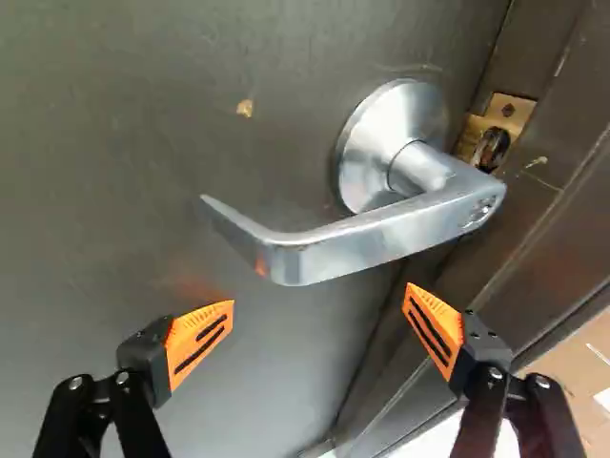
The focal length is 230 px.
Any idea how far the surface at (x=200, y=344) is from the surface at (x=506, y=376)? Roughly is fine.
approximately 166 mm
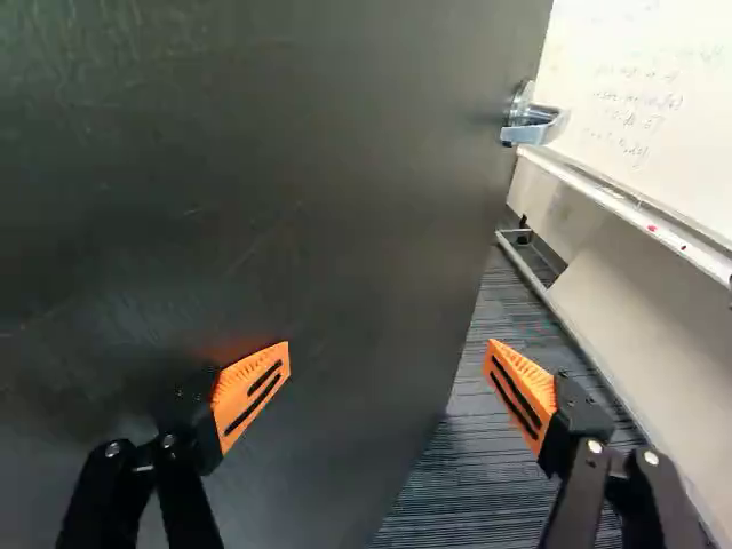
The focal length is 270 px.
Any idea how far the surface at (x=645, y=106) is from the surface at (x=191, y=426)? Roughly is fine.
approximately 1312 mm
